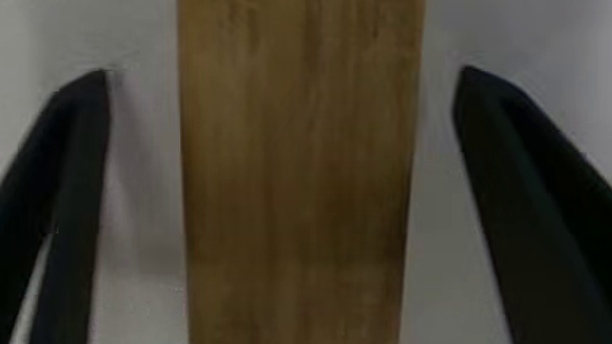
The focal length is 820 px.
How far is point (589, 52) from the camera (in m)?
0.123
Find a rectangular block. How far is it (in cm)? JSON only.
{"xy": [297, 3], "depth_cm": 10.4}
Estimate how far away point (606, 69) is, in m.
0.124
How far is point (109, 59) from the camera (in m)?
0.121
